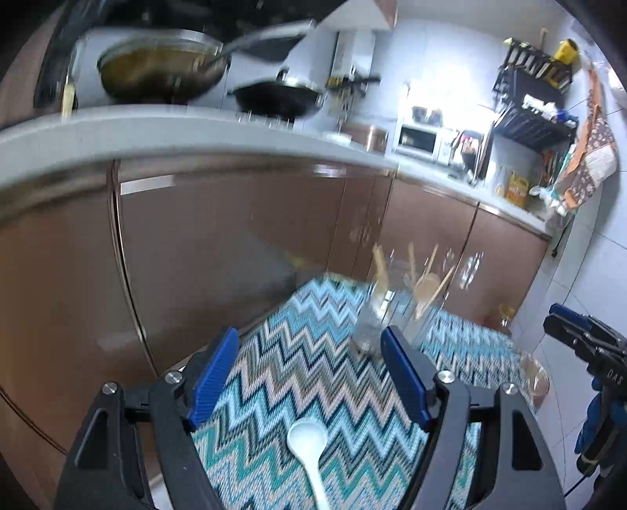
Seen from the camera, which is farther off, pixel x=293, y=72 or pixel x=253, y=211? Pixel x=293, y=72 is farther.
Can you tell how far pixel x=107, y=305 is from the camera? Pixel x=107, y=305 sits about 20.2 cm away.
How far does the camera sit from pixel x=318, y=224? Maybe 59.0 cm.
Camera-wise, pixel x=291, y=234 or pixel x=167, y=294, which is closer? I'd say pixel x=167, y=294.
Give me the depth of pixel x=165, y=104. Depth: 35.8 cm.
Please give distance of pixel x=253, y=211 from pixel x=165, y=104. Somewhere around 33.3 cm.
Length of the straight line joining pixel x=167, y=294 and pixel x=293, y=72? Best guess: 124.4 cm.
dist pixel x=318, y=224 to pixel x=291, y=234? That's roughly 11.2 cm.
